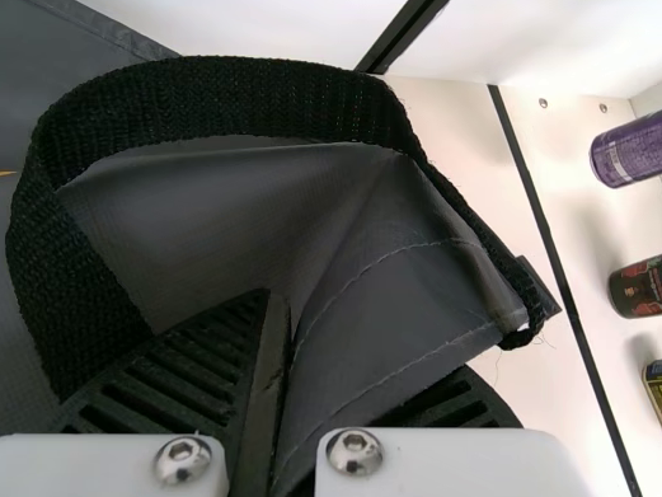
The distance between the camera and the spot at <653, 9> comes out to 53.3 cm.
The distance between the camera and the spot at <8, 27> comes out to 27.3 cm.
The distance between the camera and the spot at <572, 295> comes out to 55.0 cm.
